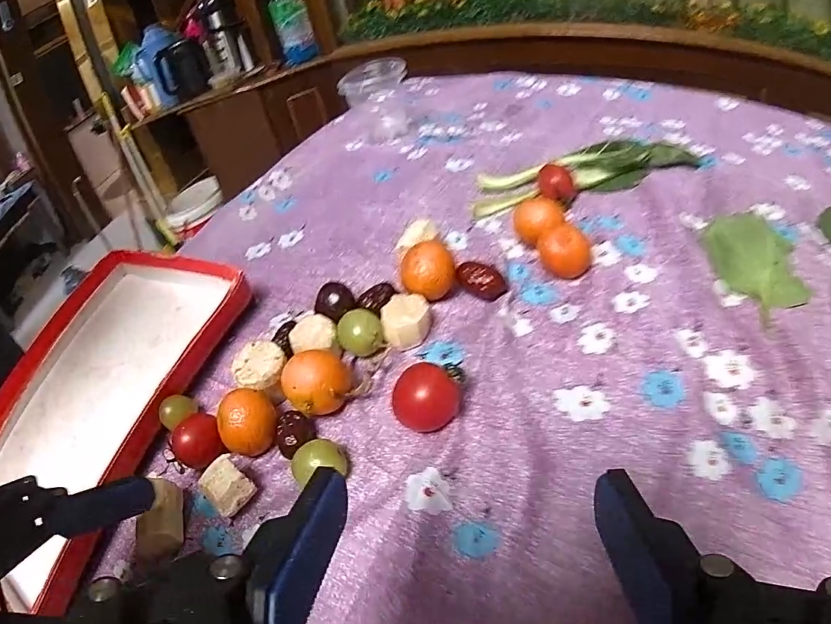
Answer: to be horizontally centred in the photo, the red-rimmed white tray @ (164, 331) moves right.
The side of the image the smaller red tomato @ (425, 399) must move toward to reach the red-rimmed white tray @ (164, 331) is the left.
